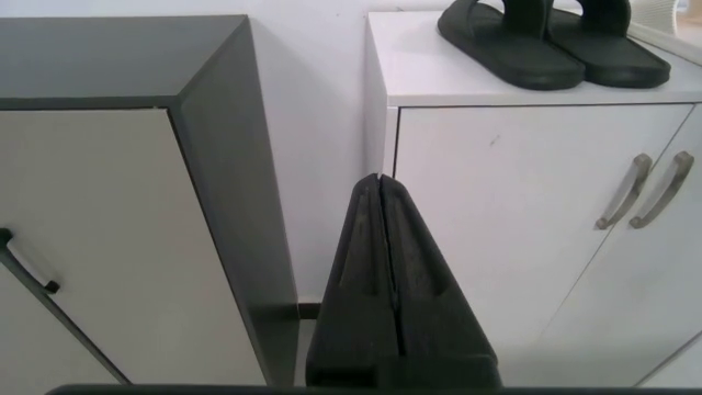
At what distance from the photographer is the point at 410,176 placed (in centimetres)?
30.8

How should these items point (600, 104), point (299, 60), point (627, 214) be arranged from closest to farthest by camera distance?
point (600, 104), point (627, 214), point (299, 60)

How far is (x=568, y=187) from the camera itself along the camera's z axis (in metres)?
0.319

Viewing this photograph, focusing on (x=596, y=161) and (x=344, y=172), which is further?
(x=344, y=172)

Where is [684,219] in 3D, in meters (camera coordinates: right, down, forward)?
(0.328, 0.018, 0.348)

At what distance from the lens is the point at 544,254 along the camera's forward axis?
0.378 metres

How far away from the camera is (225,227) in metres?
0.377

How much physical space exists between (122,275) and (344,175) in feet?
1.152

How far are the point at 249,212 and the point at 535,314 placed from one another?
0.386m

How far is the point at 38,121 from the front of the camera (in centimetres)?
27.8

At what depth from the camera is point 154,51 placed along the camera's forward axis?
13.73 inches

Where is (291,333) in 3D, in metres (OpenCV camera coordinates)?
(-0.122, 0.271, 0.738)

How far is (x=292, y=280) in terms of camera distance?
0.763 m

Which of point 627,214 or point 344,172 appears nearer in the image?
point 627,214

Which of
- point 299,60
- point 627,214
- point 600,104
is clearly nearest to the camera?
point 600,104

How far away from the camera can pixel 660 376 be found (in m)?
0.549

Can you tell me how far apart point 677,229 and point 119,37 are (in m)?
0.612

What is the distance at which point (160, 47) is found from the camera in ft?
1.173

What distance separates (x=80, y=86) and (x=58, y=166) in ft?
0.239

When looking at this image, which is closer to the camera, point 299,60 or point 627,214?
point 627,214

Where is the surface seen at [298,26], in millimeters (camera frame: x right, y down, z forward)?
(-66, -227, 464)

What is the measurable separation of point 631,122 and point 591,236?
5.19 inches

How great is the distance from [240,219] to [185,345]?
0.207m
